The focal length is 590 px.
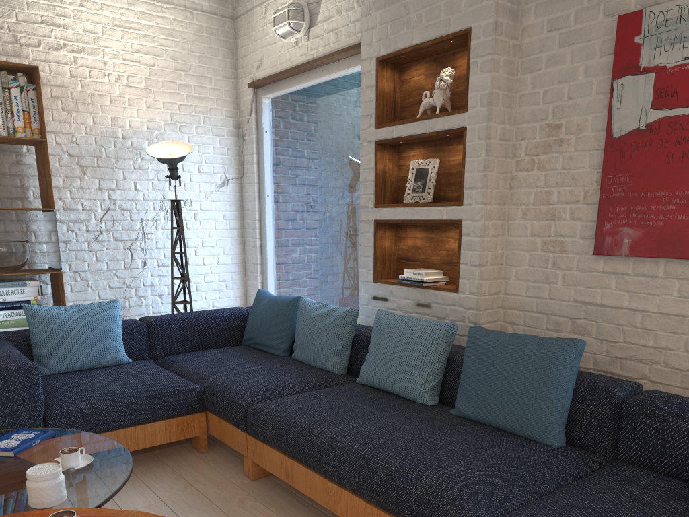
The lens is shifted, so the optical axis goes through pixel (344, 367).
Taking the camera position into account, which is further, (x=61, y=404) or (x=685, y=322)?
(x=61, y=404)

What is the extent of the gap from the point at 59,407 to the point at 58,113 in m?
2.43

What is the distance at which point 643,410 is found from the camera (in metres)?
2.11

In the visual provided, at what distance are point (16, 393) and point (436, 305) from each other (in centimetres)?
210

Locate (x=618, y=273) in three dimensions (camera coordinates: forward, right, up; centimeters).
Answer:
(256, 120, 41)

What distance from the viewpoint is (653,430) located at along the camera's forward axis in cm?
207

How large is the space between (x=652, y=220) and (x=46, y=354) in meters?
3.09

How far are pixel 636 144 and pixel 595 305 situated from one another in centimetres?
68

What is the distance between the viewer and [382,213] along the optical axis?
3432 millimetres

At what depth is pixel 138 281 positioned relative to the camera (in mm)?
4645

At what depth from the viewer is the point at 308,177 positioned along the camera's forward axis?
14.5 ft

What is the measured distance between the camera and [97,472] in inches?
80.2

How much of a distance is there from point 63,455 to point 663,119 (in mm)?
2580

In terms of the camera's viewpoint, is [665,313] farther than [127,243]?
No

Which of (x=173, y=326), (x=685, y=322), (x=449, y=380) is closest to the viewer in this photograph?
(x=685, y=322)

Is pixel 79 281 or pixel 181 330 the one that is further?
pixel 79 281

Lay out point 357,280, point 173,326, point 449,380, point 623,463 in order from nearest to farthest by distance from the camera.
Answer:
1. point 623,463
2. point 449,380
3. point 173,326
4. point 357,280

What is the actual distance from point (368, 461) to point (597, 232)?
1439 millimetres

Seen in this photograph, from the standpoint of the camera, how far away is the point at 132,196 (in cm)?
449

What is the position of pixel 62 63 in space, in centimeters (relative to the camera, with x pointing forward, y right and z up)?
(404, -194, 209)

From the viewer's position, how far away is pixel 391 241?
3.59m

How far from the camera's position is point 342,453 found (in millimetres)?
2287

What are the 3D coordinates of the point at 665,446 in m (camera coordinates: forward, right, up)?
(2.05, 1.12, -0.27)
